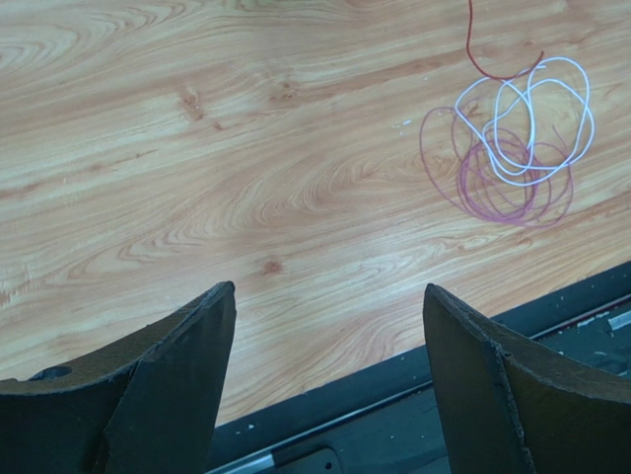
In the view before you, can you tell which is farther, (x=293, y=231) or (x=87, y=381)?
(x=293, y=231)

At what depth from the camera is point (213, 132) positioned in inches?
15.91

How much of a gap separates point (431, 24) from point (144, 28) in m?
0.290

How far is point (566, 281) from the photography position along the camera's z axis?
428mm

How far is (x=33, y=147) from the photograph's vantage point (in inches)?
15.06

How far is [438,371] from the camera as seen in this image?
0.124 metres

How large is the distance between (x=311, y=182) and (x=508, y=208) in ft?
0.674

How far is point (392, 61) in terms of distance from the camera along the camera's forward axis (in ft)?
1.434

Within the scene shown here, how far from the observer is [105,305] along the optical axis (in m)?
0.372

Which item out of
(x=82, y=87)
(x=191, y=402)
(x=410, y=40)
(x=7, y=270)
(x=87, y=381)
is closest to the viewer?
(x=87, y=381)

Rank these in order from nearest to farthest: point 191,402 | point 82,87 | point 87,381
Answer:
point 87,381
point 191,402
point 82,87

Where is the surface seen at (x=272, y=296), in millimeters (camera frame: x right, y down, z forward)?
(-39, 55, 390)

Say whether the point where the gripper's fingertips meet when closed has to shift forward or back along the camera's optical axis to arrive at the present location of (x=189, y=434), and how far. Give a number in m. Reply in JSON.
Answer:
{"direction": "back", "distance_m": 0.048}

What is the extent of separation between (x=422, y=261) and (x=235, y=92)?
24.3 centimetres

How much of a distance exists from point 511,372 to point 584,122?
486 millimetres

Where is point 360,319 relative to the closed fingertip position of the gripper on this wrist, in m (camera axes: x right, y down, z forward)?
(0.038, 0.058, 0.248)

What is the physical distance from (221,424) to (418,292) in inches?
8.46

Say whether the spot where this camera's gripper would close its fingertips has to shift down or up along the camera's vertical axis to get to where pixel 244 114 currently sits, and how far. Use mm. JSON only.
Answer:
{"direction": "up", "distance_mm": 137}

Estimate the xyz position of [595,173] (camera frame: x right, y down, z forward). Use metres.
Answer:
(0.305, -0.069, 0.449)

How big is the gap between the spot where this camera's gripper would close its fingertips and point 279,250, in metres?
0.251

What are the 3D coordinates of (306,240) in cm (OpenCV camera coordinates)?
(-0.8, 0.3, 40.1)

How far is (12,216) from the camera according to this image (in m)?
0.373

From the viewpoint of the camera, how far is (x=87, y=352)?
365mm

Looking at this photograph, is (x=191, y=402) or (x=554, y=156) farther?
(x=554, y=156)

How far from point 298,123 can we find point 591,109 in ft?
1.078

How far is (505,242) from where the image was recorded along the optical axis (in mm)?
425
